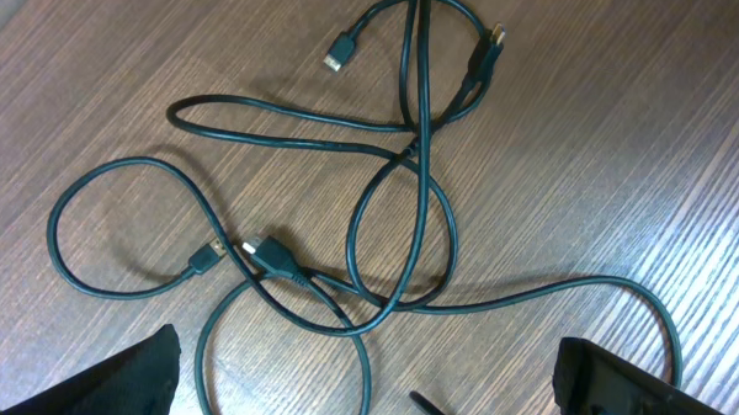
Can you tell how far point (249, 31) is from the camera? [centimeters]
approx. 32 centimeters
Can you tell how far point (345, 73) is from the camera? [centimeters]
approx. 31 centimeters
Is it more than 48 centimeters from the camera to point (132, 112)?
no
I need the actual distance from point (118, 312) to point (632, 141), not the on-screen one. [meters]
approx. 0.40 meters
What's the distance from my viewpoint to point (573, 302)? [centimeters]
approx. 27 centimeters
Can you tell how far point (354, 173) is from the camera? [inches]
approx. 12 inches
